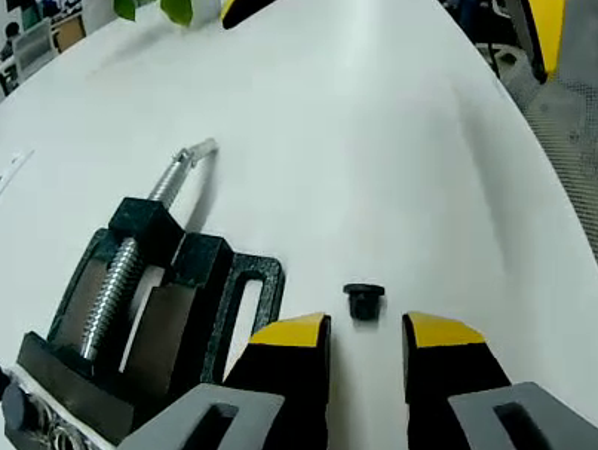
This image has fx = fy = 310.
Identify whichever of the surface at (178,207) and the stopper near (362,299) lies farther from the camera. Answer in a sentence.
Of the pair the surface at (178,207) and the stopper near (362,299), the one farther out is the surface at (178,207).
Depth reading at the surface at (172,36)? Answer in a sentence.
From where the picture was taken, the surface at (172,36) is about 496 mm away.
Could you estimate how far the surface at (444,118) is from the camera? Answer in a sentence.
Relative to the camera, the surface at (444,118) sits at a depth of 231 mm.
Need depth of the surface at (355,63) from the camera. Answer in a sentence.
The camera sees the surface at (355,63) at a depth of 316 mm.
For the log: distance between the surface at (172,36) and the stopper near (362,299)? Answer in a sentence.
A straight line from the surface at (172,36) to the stopper near (362,299) would be 601 mm long.
